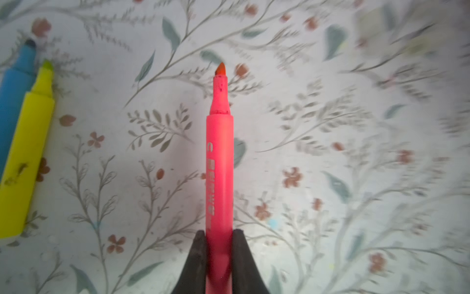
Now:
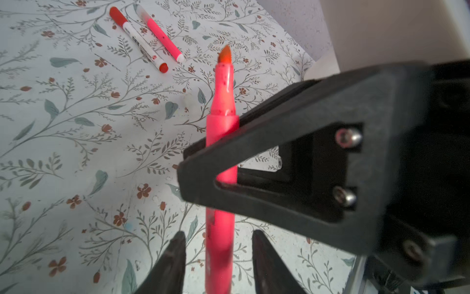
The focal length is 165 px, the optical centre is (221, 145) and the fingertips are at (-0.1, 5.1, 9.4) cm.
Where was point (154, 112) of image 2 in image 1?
[308, 44]
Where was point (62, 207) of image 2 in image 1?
[197, 183]
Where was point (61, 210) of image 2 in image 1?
[195, 186]
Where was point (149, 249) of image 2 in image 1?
[299, 259]
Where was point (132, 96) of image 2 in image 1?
[275, 14]
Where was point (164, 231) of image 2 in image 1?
[319, 240]
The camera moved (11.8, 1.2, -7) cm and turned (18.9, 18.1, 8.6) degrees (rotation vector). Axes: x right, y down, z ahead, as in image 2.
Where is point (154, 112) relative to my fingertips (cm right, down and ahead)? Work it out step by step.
In image 1: (308, 44)
Lens distortion: small
Without the rotation = (308, 44) rotated by (-18.9, -18.1, -8.6) degrees = (234, 108)
Disparity in x = 234 - 154 = 80 px
Pixels from centre = 234 - 221 = 13 px
Depth = (focal length * move right - pixels from centre * move ahead) / disparity = (165 * 11.8 - 13 * (-7)) / 80 = (1947 - (-91)) / 80 = 2038 / 80 = 25.5 cm
Right of the camera ≈ -10.3 cm
Down from the camera ≈ -4.8 cm
From the fingertips = (right, down, depth) - fingertips = (-10.3, -4.8, 25.5) - (-0.1, 5.1, 9.4) = (-10.2, -9.9, 16.1) cm
Would closing now pinch that exact spot? no
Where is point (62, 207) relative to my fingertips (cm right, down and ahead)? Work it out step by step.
In image 1: (197, 183)
Lens distortion: small
Without the rotation = (197, 183) rotated by (-18.9, -18.1, -8.6) degrees = (143, 265)
Disparity in x = 143 - 62 = 81 px
Pixels from centre = 143 - 221 = -78 px
Depth = (focal length * move right - pixels from centre * move ahead) / disparity = (165 * 11.8 - (-78) * (-7)) / 81 = (1947 - 546) / 81 = 1401 / 81 = 17.3 cm
Right of the camera ≈ -16.7 cm
Down from the camera ≈ 6.2 cm
From the fingertips = (right, down, depth) - fingertips = (-16.7, 6.2, 17.3) - (-0.1, 5.1, 9.4) = (-16.6, 1.1, 7.9) cm
Would closing now pinch that exact spot? no
